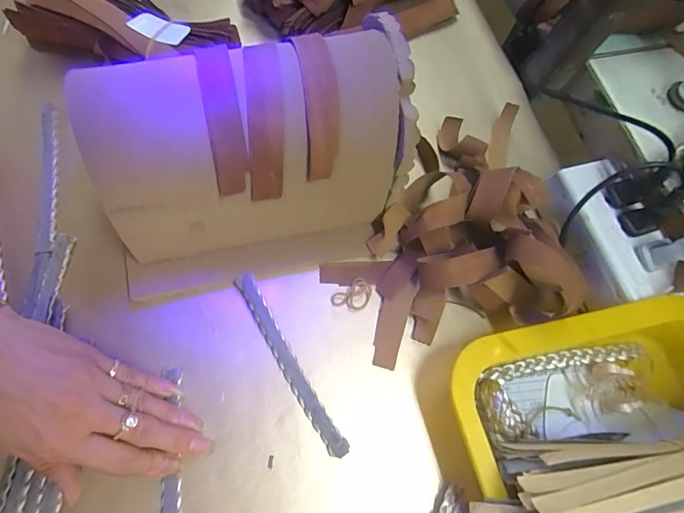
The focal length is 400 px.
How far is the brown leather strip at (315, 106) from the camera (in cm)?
24.4
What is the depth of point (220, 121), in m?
0.228
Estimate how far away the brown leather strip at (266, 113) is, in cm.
24.3
